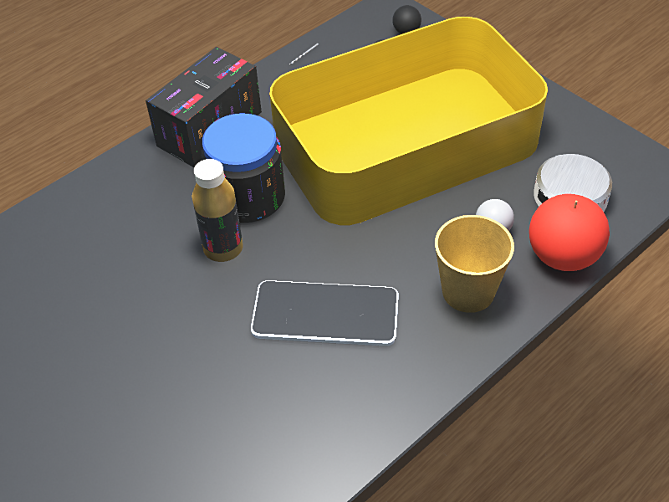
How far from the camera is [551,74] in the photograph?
2404 millimetres

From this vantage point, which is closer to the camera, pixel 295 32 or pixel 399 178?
pixel 399 178

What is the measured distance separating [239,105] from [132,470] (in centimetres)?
48.0

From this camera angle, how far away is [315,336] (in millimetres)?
979

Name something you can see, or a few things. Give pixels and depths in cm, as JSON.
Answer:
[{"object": "ball", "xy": [406, 19], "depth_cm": 128.0}, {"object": "bottle", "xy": [216, 212], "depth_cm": 99.7}]

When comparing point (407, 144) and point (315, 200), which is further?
point (407, 144)

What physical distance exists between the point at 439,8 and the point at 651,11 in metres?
0.574

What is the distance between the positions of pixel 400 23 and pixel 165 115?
36.6cm

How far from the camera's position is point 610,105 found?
232.3 centimetres

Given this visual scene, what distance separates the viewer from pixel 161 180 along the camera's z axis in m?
1.144

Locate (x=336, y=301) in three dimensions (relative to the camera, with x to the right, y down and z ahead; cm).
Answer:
(0.2, 5.4, 100.8)

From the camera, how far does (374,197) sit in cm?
106.9

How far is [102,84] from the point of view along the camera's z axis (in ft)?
7.996

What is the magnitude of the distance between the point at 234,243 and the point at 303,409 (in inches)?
8.46

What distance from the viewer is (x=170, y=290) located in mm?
1035

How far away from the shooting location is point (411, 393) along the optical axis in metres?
0.942

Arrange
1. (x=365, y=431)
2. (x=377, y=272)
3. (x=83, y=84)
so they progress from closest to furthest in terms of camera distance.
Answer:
(x=365, y=431), (x=377, y=272), (x=83, y=84)

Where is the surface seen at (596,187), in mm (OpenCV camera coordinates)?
(296, -71, 1066)
